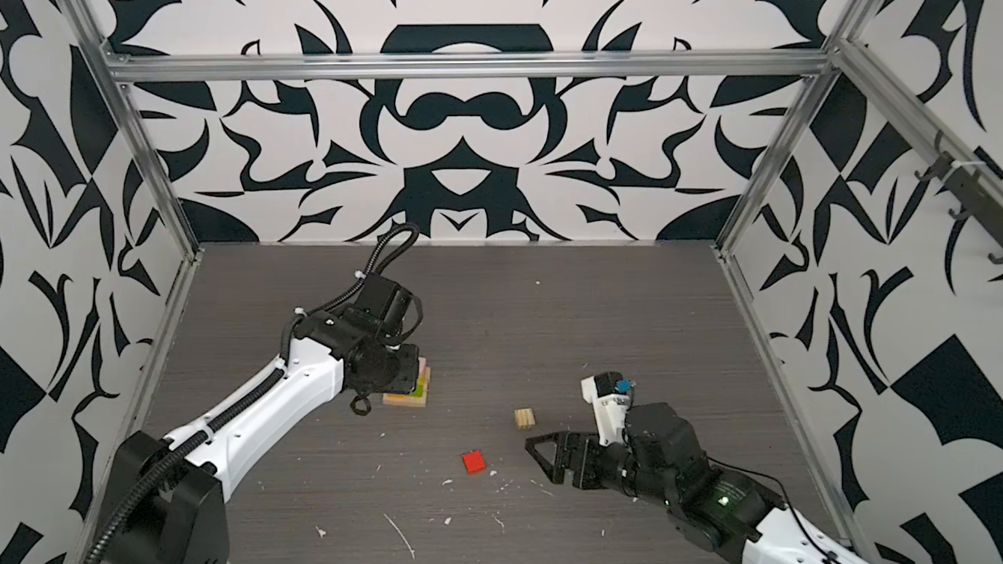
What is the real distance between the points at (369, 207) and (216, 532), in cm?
83.9
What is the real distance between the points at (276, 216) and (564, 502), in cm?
81.1
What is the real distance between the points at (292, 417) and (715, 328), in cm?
89.0
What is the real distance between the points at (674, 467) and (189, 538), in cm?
47.1
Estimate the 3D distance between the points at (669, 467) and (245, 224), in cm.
98.1
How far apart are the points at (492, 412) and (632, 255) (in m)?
0.529
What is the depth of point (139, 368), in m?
1.093
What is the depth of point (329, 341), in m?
0.603
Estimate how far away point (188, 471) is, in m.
0.438
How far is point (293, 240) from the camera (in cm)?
127.2
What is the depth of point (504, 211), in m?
1.225
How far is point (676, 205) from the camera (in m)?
1.202
